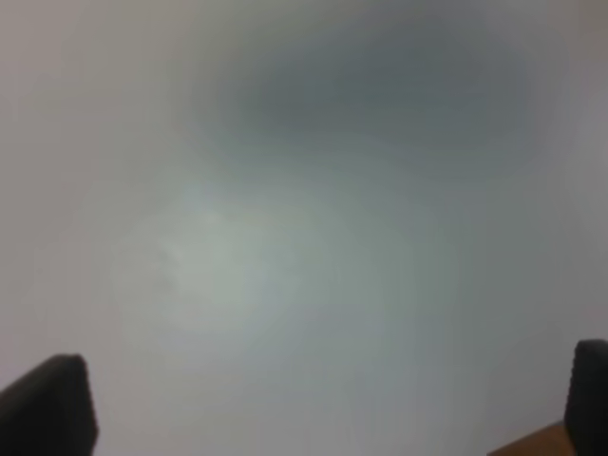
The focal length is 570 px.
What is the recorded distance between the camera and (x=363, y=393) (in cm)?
31.8

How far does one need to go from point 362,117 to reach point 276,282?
0.10 metres

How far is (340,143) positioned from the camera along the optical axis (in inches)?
11.47

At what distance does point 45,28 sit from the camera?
0.28 metres

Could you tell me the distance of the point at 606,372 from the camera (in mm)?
105

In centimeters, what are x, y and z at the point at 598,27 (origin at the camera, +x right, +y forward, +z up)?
(14.5, 28.2, 10.0)

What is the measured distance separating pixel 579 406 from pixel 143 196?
233 mm

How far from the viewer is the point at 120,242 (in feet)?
0.99

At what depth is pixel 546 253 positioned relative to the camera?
304 mm

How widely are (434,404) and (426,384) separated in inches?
0.50

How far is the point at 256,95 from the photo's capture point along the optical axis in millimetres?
286

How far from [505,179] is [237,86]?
14.5 centimetres

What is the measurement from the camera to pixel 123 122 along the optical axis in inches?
11.36

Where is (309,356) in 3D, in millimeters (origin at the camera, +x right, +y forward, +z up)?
(4, 313, -68)

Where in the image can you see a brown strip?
[528,445]
